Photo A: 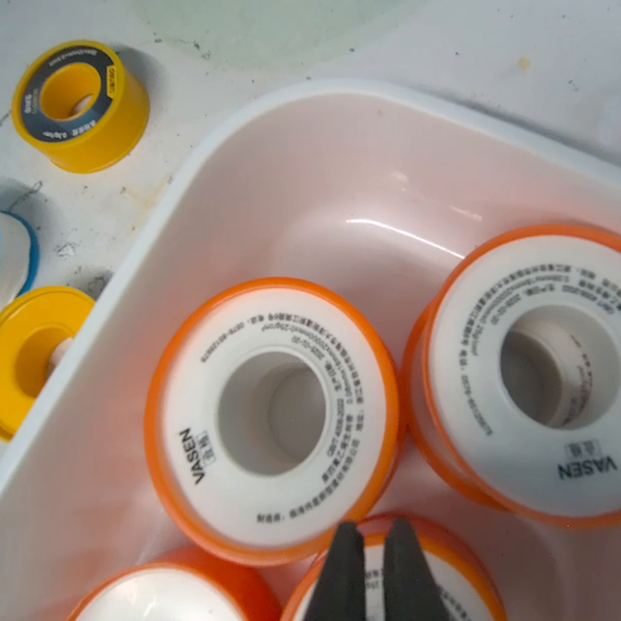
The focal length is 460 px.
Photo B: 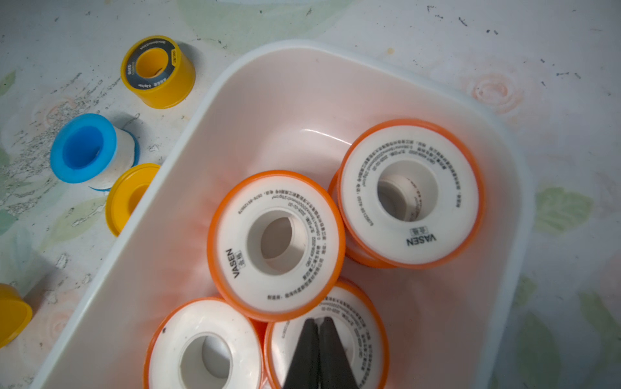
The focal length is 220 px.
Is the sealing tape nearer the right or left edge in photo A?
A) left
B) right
A
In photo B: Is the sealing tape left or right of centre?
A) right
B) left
A
